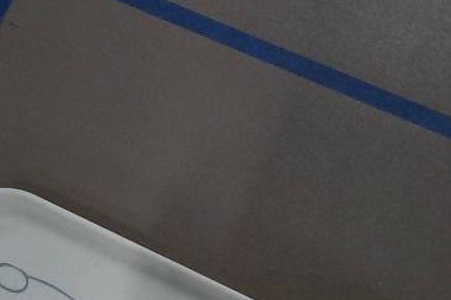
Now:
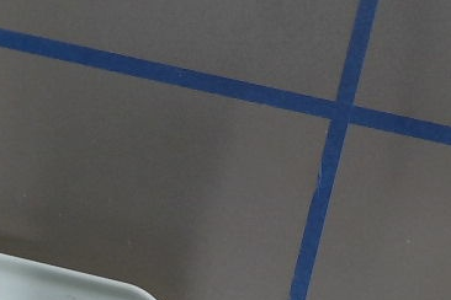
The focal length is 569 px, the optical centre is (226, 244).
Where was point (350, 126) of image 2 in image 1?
out of view
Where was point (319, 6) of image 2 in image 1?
out of view
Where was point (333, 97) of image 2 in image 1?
out of view
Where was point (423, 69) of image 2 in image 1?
out of view
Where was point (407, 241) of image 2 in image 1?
out of view
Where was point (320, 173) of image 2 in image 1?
out of view
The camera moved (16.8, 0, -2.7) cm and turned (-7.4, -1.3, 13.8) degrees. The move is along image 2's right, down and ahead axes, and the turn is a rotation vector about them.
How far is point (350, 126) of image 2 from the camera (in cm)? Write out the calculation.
Same point in image 1: out of view, so can't triangulate
Estimated depth ≈ 31.7 cm
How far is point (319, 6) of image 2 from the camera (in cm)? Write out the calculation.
Same point in image 1: out of view, so can't triangulate
Estimated depth ≈ 31.3 cm
